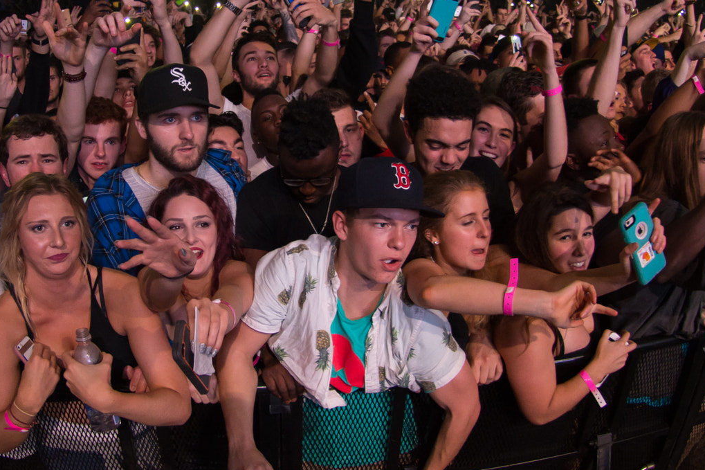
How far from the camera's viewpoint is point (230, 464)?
6.60 ft

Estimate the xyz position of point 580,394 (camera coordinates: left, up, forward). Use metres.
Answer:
(-0.66, -0.46, 2.28)

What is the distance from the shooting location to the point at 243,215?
258 cm

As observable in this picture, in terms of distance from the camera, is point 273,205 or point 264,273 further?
point 273,205

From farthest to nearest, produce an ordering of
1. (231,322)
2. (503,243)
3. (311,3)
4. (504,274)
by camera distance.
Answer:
(311,3)
(503,243)
(504,274)
(231,322)

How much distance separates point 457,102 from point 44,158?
5.30ft

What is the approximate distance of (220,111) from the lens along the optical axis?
3.35 m

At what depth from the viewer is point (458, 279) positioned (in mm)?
1947

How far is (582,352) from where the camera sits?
235 cm

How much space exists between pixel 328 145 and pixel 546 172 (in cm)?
134

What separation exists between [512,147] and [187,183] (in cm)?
185

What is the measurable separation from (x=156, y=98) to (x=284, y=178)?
1.90ft

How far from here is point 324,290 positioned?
2.06 meters

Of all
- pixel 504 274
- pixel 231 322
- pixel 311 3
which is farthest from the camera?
pixel 311 3

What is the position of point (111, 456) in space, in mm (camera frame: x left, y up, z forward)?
(736, -670, 2132)

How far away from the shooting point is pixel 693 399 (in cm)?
260

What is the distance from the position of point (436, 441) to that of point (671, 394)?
0.92m

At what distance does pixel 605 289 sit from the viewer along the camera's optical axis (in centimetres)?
213

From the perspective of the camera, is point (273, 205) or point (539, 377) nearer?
point (539, 377)

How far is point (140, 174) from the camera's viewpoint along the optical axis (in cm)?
265

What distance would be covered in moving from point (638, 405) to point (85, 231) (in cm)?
191

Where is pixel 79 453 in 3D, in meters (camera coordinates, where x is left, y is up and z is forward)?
(0.83, -0.67, 2.13)
